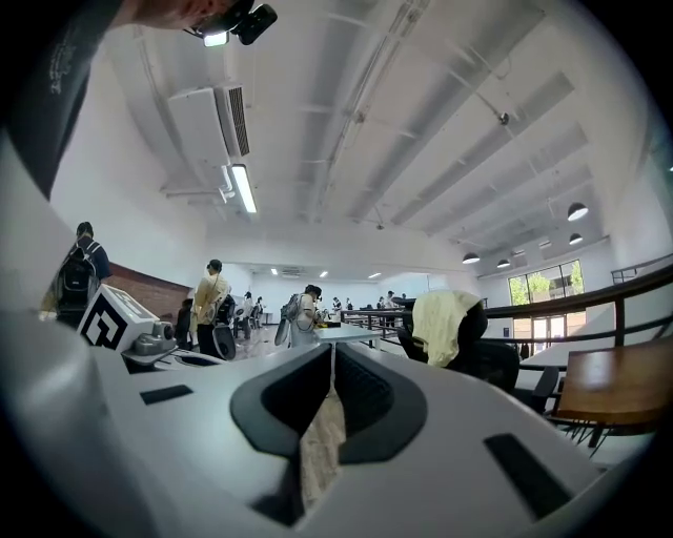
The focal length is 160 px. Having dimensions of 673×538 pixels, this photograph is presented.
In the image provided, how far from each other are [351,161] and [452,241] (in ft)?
15.727

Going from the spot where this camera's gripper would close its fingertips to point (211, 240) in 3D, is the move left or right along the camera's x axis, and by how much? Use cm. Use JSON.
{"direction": "left", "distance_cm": 338.4}

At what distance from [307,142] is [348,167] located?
35.67 inches

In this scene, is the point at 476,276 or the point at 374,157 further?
the point at 476,276

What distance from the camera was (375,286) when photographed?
207.84 inches

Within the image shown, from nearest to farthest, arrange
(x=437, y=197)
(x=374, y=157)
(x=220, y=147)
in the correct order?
(x=220, y=147), (x=374, y=157), (x=437, y=197)

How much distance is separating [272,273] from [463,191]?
5962 mm

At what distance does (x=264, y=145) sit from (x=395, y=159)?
227.0 centimetres

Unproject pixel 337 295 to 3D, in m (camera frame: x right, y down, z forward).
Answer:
(0.002, 0.913, 5.095)

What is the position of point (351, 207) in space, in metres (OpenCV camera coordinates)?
(0.374, -1.527, 3.867)

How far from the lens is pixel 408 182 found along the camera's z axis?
118.96 inches

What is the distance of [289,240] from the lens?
4.069 metres

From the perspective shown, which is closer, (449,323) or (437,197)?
(449,323)

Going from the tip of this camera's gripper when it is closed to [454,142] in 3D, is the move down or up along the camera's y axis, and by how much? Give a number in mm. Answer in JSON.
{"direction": "up", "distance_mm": 2210}

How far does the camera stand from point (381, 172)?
2808 mm

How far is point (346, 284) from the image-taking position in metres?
5.190

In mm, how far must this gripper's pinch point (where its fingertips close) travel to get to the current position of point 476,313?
441

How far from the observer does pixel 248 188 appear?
2.178 m

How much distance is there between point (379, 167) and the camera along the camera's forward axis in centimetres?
268.2

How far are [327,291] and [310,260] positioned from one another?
143.3 cm

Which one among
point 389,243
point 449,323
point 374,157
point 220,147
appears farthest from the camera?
point 389,243

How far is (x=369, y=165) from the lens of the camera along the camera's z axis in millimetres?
2635

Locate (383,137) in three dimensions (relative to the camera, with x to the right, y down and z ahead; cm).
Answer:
(73.4, -207.3, 204.8)

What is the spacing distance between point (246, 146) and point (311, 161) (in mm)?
1226

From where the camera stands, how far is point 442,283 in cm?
514.7

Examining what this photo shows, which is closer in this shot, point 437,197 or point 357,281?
point 437,197

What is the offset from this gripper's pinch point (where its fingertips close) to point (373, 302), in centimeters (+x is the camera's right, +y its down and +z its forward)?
(124.3, 110.3, 508.0)
